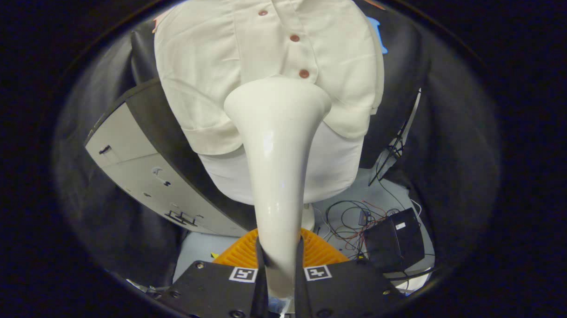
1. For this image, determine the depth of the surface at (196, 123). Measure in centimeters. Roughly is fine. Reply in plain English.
From the lens, the surface at (196, 123) is about 22 cm away.
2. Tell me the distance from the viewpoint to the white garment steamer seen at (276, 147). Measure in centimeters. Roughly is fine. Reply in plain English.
The camera sees the white garment steamer seen at (276, 147) at a depth of 10 cm.
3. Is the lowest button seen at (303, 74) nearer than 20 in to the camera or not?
Yep.
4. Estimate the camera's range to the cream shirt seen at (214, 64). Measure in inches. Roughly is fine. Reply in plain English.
The estimated depth of the cream shirt seen at (214, 64) from the camera is 7 in.
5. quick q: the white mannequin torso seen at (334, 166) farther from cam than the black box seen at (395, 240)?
Nope.
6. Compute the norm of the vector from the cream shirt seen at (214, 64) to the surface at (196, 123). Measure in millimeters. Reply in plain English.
Measured point to point, the cream shirt seen at (214, 64) and the surface at (196, 123) are 118 mm apart.
